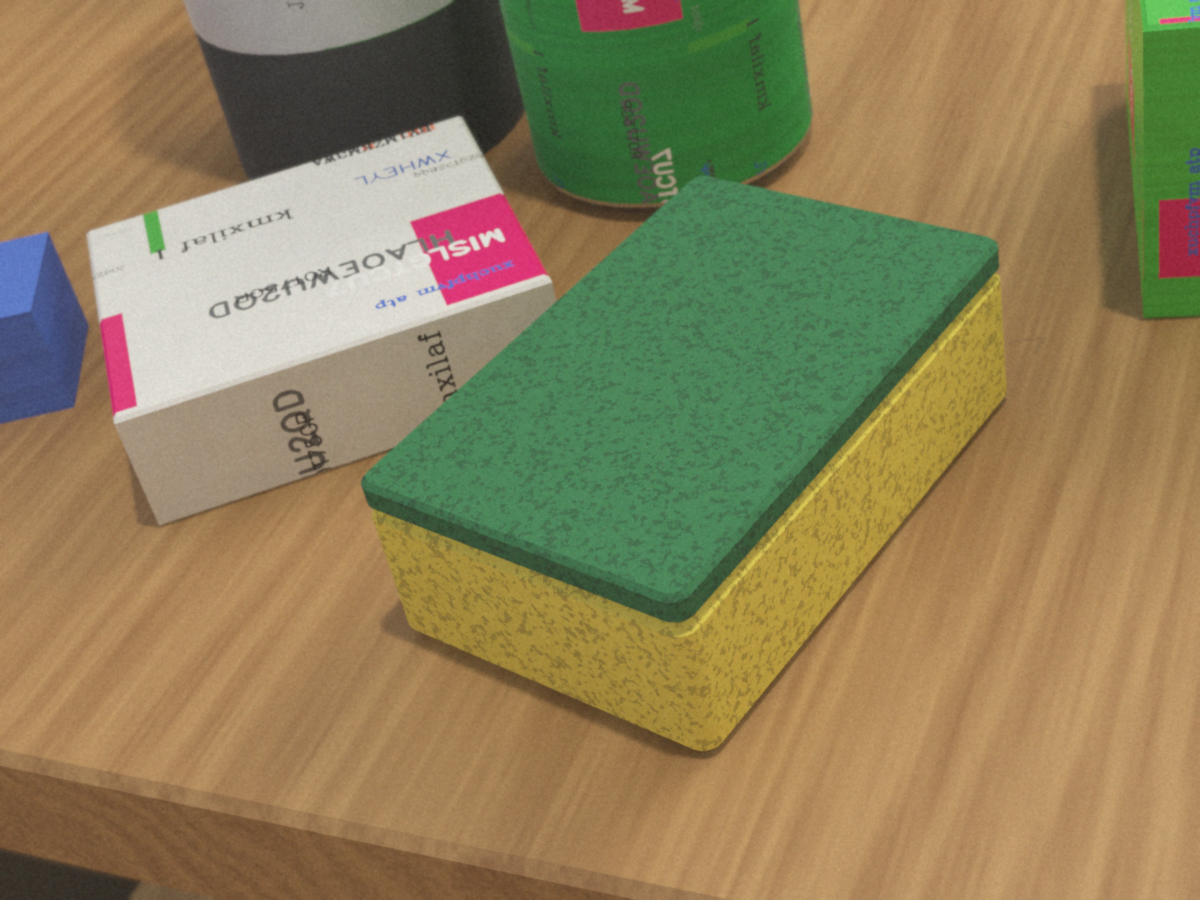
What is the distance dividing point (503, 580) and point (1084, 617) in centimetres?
9.4

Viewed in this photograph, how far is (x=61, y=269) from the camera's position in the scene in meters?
0.41

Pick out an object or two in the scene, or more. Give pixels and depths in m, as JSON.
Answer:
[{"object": "box", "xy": [307, 314], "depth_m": 0.359}]

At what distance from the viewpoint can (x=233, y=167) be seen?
471 millimetres

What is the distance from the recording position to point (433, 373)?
1.172ft

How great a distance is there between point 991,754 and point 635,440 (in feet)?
0.24

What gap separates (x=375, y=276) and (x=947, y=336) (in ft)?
0.38

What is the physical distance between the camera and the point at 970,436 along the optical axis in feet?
1.09

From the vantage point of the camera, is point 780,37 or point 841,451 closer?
point 841,451

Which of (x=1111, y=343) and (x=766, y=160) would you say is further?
(x=766, y=160)

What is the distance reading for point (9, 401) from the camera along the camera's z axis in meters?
0.40

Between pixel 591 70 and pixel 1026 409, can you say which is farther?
pixel 591 70

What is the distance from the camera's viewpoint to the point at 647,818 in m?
0.28

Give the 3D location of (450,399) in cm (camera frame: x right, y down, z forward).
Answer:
(-2.6, -0.9, 31.4)

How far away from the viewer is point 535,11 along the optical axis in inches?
15.38

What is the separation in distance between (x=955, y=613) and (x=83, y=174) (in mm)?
284

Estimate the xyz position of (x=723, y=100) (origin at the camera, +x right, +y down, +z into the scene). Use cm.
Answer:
(2.7, -7.5, 39.7)

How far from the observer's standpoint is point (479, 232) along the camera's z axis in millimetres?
371
